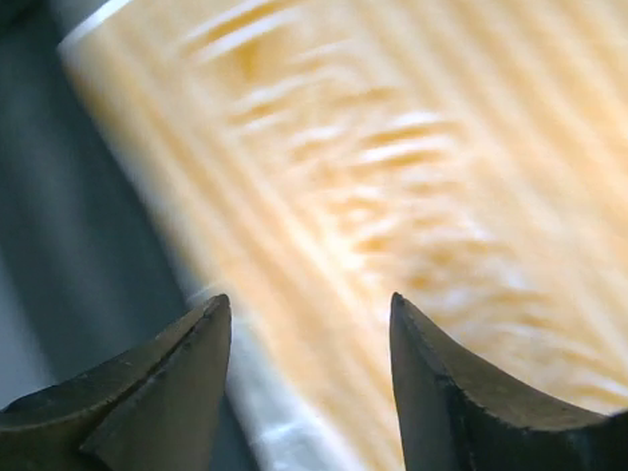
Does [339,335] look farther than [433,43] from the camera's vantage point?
Yes

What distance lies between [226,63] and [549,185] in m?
0.160

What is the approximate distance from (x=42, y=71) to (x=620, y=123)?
0.952 feet

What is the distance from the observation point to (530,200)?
0.225m

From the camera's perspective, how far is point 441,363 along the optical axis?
0.094 m

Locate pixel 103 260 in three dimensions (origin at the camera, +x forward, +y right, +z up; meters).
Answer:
(0.306, -0.121, -0.014)

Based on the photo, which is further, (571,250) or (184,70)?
(184,70)

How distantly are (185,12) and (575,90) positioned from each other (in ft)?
0.601

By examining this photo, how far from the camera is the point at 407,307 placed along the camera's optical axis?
0.433 ft

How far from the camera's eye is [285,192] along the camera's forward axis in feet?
0.861

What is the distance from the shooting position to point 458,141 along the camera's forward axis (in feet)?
0.756

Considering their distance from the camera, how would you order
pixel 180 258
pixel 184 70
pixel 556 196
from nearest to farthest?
pixel 556 196 < pixel 184 70 < pixel 180 258

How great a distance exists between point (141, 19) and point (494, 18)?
0.172 metres

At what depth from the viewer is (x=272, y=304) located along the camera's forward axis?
0.913 feet

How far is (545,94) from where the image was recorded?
215 millimetres

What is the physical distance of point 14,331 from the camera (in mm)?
346

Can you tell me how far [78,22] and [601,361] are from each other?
30.8 cm

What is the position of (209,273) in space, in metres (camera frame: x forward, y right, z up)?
(0.287, -0.057, -0.021)

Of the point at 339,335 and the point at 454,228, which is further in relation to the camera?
the point at 339,335

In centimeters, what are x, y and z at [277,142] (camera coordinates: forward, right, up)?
(25.8, -1.8, 4.5)

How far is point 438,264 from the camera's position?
245 millimetres

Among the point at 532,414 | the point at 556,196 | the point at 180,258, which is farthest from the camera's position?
the point at 180,258

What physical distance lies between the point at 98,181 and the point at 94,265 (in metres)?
0.050
